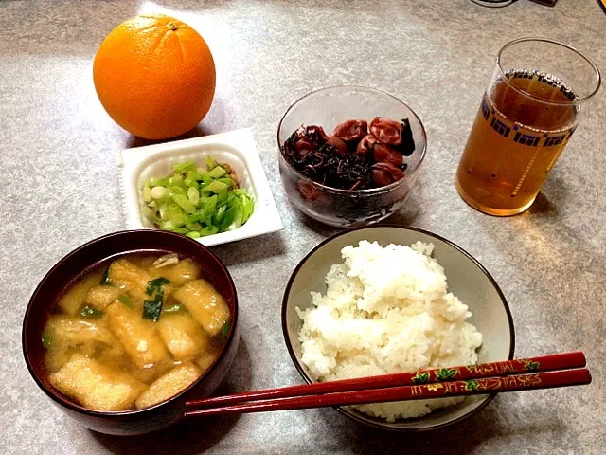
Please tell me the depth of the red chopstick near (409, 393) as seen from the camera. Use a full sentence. From the viewpoint of this photo, the red chopstick near (409, 393) is 431 millimetres away.
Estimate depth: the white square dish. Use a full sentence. In camera coordinates, the white square dish has a depth of 583 millimetres.
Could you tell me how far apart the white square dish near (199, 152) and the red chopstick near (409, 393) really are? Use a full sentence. The white square dish near (199, 152) and the red chopstick near (409, 393) sit about 235 millimetres from each other.
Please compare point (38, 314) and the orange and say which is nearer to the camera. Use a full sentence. Of the two, point (38, 314) and the orange, the one nearest the camera is point (38, 314).
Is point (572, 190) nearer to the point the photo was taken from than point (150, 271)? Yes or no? no
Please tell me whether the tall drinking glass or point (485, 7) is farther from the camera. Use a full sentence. Between the tall drinking glass and point (485, 7), the greater distance from the camera belongs to point (485, 7).
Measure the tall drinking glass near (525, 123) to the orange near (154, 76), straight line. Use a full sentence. Taking depth into account, the tall drinking glass near (525, 123) and the orange near (154, 76) are 232 millimetres apart.
